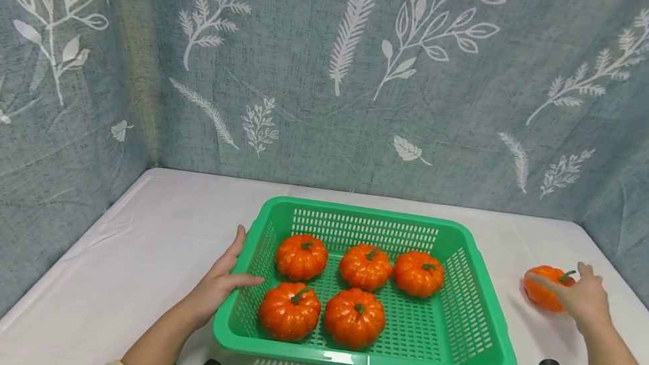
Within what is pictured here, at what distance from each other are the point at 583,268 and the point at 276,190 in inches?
22.82

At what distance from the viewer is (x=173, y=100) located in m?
0.62

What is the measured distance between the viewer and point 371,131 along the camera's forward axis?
0.63 metres

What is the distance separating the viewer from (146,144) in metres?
0.69

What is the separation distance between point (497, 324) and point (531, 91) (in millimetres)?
423

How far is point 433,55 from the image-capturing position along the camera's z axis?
0.53 m

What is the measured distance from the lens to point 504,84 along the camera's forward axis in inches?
21.84

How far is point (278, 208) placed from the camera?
53.5 centimetres

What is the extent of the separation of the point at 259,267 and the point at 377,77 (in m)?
0.39

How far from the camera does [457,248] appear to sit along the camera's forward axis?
21.28 inches

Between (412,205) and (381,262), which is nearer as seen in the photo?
(381,262)

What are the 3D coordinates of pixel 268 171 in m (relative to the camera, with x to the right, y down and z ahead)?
(-0.119, -0.028, 0.712)

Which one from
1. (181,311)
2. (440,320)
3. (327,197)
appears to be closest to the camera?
(181,311)

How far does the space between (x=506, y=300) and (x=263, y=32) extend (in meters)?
0.65

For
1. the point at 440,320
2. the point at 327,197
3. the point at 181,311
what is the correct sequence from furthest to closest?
the point at 327,197
the point at 440,320
the point at 181,311

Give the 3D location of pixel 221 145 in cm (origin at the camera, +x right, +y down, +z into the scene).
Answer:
(-21.1, -8.5, 68.0)

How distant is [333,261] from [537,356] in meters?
0.34

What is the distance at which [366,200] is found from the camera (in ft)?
2.36

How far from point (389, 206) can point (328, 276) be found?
0.24 meters

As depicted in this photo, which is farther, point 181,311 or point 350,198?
point 350,198

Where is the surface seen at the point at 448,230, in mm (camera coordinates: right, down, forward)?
(207, 89, 541)

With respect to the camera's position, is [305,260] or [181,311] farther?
[305,260]

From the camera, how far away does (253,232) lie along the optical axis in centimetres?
48.4
